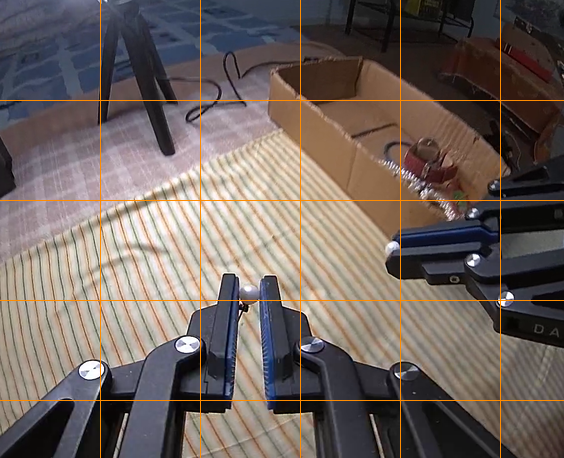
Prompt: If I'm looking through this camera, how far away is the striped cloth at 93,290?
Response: 20.4 centimetres or so.

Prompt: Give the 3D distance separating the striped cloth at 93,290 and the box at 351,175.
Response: Around 24.3 centimetres.

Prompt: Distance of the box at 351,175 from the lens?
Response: 28.1 centimetres.

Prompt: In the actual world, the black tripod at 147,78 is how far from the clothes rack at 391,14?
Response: They're about 173.9 centimetres apart.

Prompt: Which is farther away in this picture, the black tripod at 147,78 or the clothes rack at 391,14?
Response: Farther: the clothes rack

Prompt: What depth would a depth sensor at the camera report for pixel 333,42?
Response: Its depth is about 155.5 centimetres.

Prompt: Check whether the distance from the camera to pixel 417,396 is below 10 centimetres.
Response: yes

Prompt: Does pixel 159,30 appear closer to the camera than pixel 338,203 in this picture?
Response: no

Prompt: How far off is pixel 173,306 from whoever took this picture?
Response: It's about 21.0 centimetres away.

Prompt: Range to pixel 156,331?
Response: Maybe 19.6 centimetres.

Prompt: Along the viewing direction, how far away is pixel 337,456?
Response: It's about 4.8 centimetres away.

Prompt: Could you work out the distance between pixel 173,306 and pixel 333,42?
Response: Somewhere around 180.2 centimetres.

